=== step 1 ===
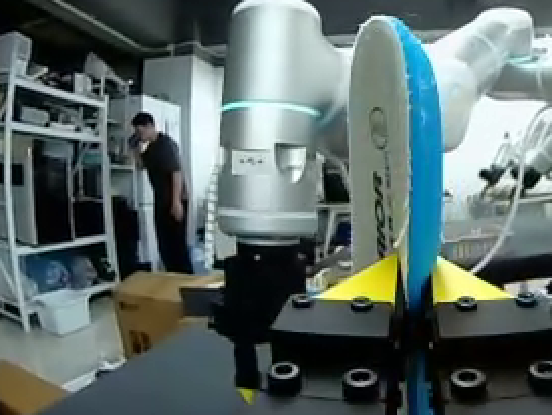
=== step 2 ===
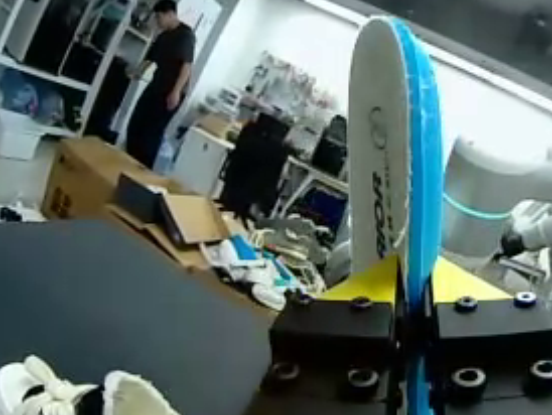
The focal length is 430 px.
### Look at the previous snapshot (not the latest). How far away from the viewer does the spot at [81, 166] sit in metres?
3.7 m or so.

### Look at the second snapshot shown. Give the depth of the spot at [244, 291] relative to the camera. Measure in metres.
Somewhere near 1.4 m.

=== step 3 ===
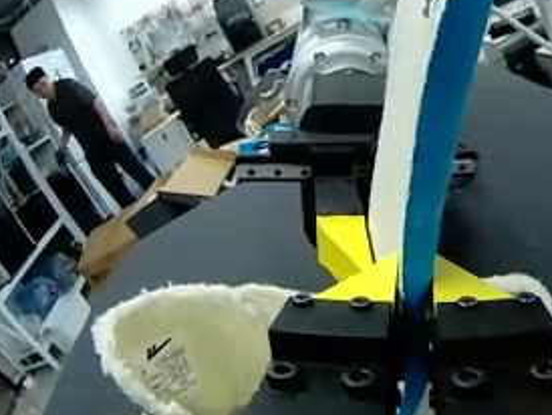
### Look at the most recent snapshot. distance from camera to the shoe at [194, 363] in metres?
Approximately 0.2 m.

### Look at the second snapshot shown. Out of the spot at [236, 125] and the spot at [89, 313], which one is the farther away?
It would be the spot at [236, 125].

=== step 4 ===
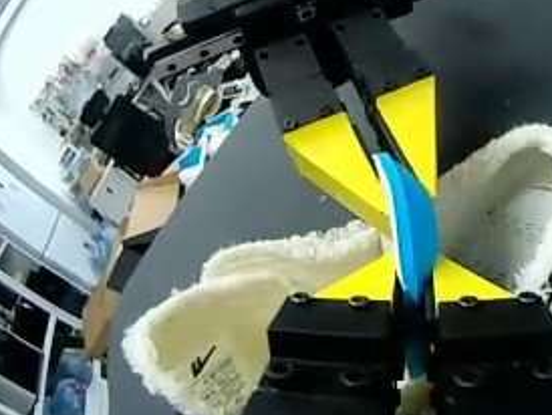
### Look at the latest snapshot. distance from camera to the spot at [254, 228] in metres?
Roughly 0.4 m from the viewpoint.

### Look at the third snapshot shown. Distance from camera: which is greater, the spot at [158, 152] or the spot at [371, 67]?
It's the spot at [158, 152].

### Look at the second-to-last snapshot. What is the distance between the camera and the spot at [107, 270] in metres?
1.7 m, roughly.

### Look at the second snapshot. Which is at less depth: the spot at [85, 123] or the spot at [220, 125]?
The spot at [85, 123] is the nearer one.

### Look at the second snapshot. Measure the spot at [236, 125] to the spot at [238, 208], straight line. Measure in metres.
Close to 1.1 m.

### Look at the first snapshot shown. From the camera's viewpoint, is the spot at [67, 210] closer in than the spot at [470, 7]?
Yes.

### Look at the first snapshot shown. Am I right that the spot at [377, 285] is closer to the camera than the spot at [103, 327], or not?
Yes.

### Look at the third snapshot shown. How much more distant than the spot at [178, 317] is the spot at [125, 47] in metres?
The spot at [125, 47] is 4.6 m farther back.

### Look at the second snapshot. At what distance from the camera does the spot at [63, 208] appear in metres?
I'd estimate 1.8 m.

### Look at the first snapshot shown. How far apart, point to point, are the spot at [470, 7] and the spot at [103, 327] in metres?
approx 4.8 m

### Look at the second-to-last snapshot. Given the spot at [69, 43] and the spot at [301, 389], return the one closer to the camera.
Looks like the spot at [301, 389].

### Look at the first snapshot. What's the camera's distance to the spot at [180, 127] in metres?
Close to 5.0 m.

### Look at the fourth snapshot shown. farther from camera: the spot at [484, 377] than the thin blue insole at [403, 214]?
No.

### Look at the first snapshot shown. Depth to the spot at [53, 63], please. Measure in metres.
I'd say 3.8 m.

